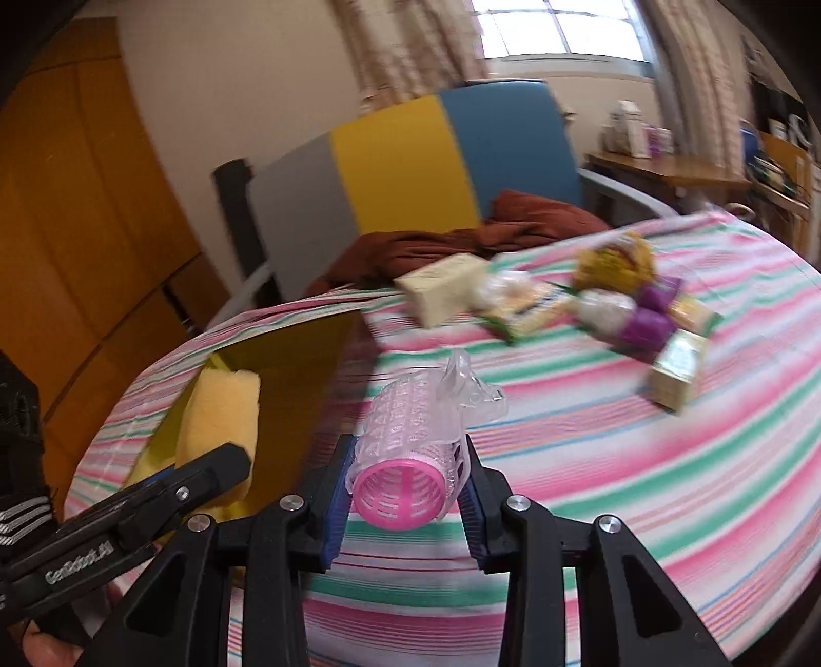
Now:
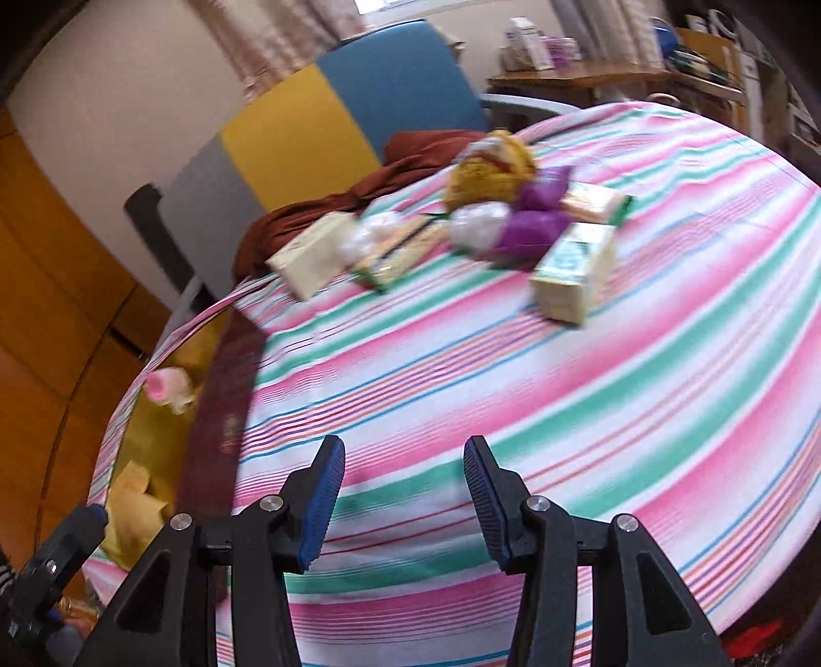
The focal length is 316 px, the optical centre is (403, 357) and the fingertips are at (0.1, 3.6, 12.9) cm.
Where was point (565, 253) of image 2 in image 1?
[679, 355]
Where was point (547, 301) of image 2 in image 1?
[660, 389]
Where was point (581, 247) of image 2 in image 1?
[690, 353]
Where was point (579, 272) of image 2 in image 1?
[686, 371]
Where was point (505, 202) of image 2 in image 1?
[630, 297]
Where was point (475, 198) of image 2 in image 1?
[603, 285]
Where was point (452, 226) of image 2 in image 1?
[581, 303]
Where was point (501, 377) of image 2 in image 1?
[615, 443]
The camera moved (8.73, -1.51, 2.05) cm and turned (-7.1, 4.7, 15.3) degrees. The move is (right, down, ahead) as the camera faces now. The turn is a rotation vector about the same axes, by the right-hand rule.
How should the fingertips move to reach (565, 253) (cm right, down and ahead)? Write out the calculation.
Match in image 1: (679, 355)
Lens distortion: too large to triangulate
Depth by eye ≈ 16.6 cm
Right of the camera ≈ 9.9 cm
Down from the camera ≈ -6.4 cm
Offset = (right, down, depth) − fingertips = (9.9, -6.4, 16.6) − (0.1, 3.6, 12.9) = (9.8, -10.0, 3.7) cm
Between the fingers? no
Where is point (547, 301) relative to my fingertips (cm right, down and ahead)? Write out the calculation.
Match in image 1: (660, 389)
Lens distortion: too large to triangulate
Depth by eye ≈ 17.2 cm
Right of the camera ≈ 8.6 cm
Down from the camera ≈ -3.3 cm
Offset = (right, down, depth) − fingertips = (8.6, -3.3, 17.2) − (0.1, 3.6, 12.9) = (8.5, -6.9, 4.3) cm
Between the fingers? no
